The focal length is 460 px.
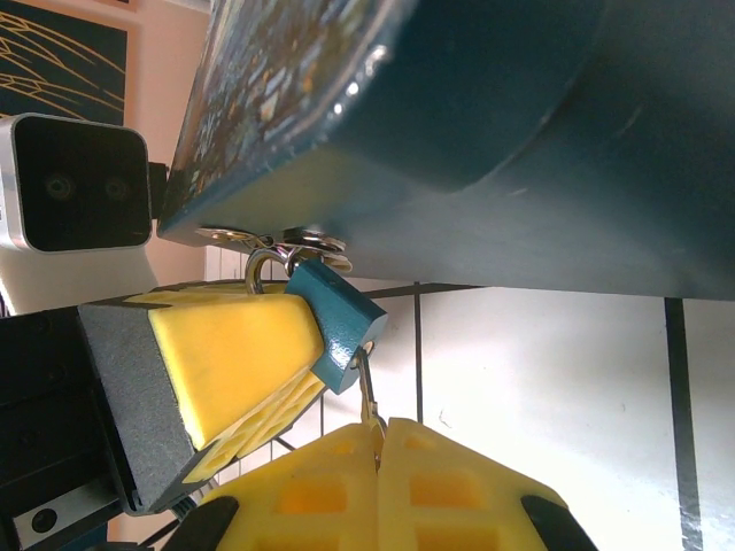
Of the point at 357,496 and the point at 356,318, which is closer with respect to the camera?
the point at 357,496

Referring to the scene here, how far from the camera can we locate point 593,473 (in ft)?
0.384

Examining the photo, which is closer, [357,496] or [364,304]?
[357,496]

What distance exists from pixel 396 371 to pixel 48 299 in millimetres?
134

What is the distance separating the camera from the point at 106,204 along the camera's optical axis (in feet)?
0.505

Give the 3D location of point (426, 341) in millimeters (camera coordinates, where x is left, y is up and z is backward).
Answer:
(-24, -25, -182)

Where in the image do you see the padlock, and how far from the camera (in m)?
[339,323], 0.103 m

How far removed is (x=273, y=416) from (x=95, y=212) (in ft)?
0.311

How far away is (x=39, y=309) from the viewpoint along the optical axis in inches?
5.87

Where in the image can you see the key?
(368,400)

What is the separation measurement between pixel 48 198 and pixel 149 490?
0.307 feet

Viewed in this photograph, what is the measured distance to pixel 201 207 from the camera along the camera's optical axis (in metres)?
0.092

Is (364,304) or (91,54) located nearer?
(364,304)

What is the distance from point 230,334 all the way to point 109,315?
0.037m

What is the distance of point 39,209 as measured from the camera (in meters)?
0.137

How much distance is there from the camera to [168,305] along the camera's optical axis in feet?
0.360

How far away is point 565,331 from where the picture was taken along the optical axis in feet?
0.414

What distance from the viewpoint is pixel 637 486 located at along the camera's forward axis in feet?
0.352

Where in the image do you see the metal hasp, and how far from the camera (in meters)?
(315,240), 0.100 meters

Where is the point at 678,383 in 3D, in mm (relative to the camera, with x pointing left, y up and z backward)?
(-69, -23, -100)
